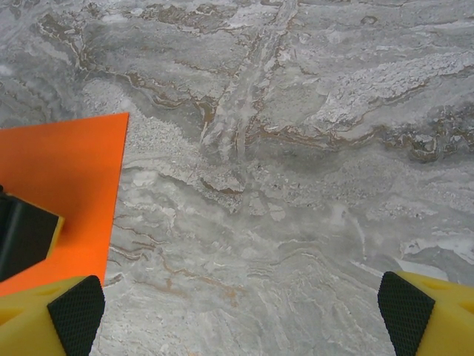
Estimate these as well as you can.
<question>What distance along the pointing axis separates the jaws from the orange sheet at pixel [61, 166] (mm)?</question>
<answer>201 millimetres.</answer>
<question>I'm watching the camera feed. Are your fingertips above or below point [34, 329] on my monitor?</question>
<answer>Above.</answer>
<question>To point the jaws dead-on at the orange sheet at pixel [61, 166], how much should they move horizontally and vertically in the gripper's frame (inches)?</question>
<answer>Left: 7.1 inches, down: 1.6 inches.</answer>
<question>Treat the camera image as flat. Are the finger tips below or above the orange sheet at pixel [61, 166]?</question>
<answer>Below.</answer>
